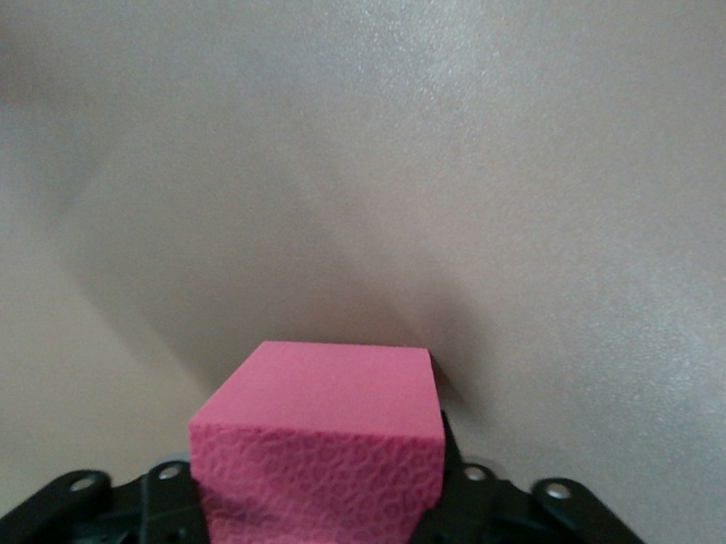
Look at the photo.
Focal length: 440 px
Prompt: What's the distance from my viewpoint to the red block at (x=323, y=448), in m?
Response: 0.103 m from the camera.

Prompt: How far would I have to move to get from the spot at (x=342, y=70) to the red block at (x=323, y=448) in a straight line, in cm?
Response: roughly 11.5 cm

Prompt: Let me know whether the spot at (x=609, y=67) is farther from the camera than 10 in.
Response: Nope

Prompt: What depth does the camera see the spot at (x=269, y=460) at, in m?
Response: Roughly 0.106 m.

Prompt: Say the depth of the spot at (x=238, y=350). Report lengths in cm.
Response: It's 17.2 cm away.

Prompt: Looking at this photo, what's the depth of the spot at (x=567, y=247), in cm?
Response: It's roughly 13.8 cm from the lens.

